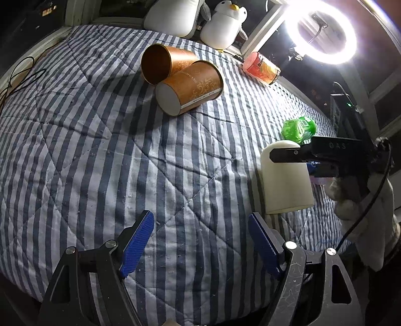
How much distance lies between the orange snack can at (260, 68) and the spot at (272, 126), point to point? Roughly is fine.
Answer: It's about 0.20 m.
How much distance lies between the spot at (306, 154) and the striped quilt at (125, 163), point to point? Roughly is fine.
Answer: It's about 0.21 m.
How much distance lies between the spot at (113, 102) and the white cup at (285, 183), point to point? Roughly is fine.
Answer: It's about 0.26 m.
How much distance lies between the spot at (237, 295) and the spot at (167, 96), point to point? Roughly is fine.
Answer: It's about 0.28 m.
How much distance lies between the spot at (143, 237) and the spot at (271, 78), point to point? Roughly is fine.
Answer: It's about 0.50 m.
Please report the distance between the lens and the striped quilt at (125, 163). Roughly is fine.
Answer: It's roughly 0.16 m from the lens.
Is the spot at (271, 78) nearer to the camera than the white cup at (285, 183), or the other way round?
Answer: the white cup at (285, 183)
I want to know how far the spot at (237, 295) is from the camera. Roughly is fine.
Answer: Looks like 0.15 m.
